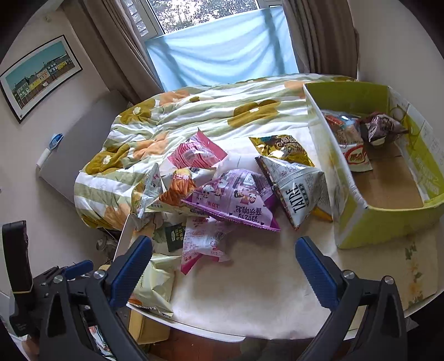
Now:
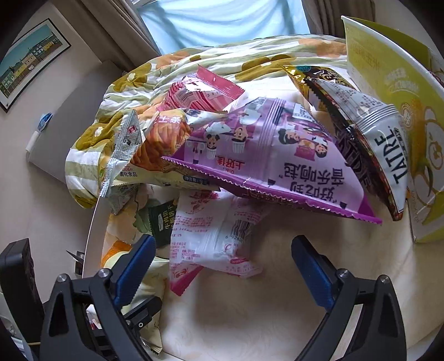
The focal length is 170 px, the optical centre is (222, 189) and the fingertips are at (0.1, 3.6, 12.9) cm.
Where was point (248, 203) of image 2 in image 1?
[223, 223]
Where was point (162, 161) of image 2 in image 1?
[179, 201]
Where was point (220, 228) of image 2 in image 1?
[208, 235]
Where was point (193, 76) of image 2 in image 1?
[194, 138]
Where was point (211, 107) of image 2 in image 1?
[206, 164]
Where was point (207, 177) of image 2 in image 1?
[202, 210]
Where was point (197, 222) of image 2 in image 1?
[197, 233]
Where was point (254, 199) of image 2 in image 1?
[226, 221]
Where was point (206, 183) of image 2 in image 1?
[202, 213]
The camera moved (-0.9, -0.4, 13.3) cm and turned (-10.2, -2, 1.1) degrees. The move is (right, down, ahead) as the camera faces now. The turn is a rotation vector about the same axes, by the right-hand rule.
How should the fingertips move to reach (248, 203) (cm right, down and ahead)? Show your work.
Same point in image 1: (223, 223)
Lens distortion: small
Corrected for the turn = (223, 223) rotated by (10.2, 2, -1.1) degrees = (229, 192)
Shift in x = 229 - 248 = -19 px
Pixels from centre = 229 - 222 = 7 px
Depth = (focal length * move right - pixels from centre * move ahead) / shift = (170 * (-0.9) - 7 * 13.3) / (-19) = (-153 - 93.1) / (-19) = -246.1 / (-19) = 13.0 cm
Right of the camera = (x - centre x) * depth / focal length = (248 - 222) * 13.0 / 170 = 2.0 cm
Down from the camera = (y - centre y) * depth / focal length = (203 - 189) * 13.0 / 170 = 1.1 cm
From the fingertips = (right, down, depth) - fingertips = (2.0, 1.1, 13.0) - (0.1, 3.6, 12.9) = (1.9, -2.5, 0.1) cm
Would closing now pinch that exact spot? no
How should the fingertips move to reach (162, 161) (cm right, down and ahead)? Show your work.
Same point in image 1: (179, 201)
Lens distortion: small
Corrected for the turn = (179, 201) rotated by (10.2, 2, -1.1) degrees = (185, 171)
Shift in x = 185 - 162 = 23 px
Pixels from centre = 185 - 222 = -37 px
Depth = (focal length * move right - pixels from centre * move ahead) / shift = (170 * (-0.9) - (-37) * 13.3) / 23 = (-153 - (-492.1)) / 23 = 339.1 / 23 = 14.7 cm
Right of the camera ~ -5.5 cm
Down from the camera ~ -2.5 cm
From the fingertips = (right, down, depth) - fingertips = (-5.5, -2.5, 14.7) - (0.1, 3.6, 12.9) = (-5.6, -6.1, 1.8) cm
Would closing now pinch that exact spot? no
